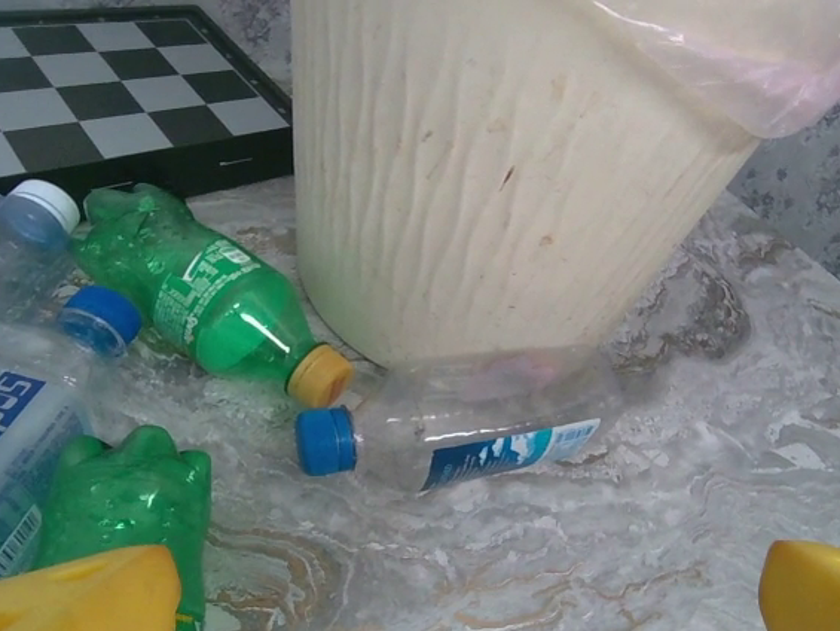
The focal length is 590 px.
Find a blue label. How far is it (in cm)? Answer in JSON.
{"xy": [466, 462], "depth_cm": 27.0}
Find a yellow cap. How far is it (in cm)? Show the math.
Location: (320, 378)
Opposite edges: (303, 402), (339, 353)
Size in the image = √((339 - 303)² + (402 - 353)²) = 61 px
Real size ≈ 2.9 cm
Depth = focal length · real size / size in the image = 590 · 2.9 / 61 = 28.0 cm
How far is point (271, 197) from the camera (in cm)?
41.1
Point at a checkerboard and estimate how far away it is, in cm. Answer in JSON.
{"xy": [95, 97], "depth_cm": 36.9}
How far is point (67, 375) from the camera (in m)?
0.231
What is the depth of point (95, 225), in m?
0.287
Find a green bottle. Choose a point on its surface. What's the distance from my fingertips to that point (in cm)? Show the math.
Where the fingertips would meet: pixel (465, 577), depth ≈ 9.3 cm
Green bottle: pixel (228, 308), depth ≈ 27.5 cm
Ahead = object depth - fingertip depth = 27.5 - 9.3 = 18.2 cm
Right of the fingertips ≈ -11.0 cm
Down from the fingertips ≈ -5.8 cm
Total distance = √(ahead² + right² + down²) = √(18.2² + (-11.0)² + (-5.8)²) = 22.0 cm
